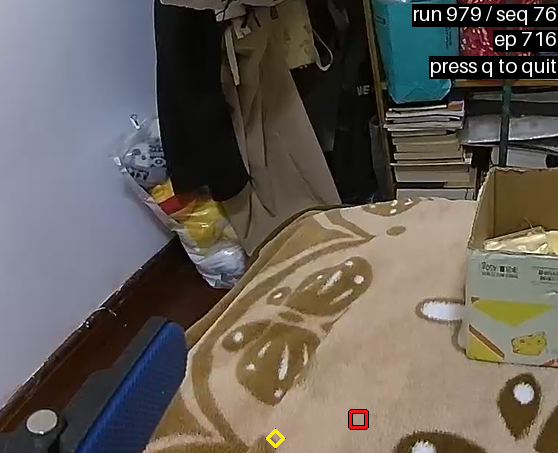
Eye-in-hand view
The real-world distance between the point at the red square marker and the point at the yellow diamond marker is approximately 6.8 centimetres.
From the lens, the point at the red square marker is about 32.7 centimetres away.
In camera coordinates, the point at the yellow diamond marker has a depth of 33.7 centimetres.
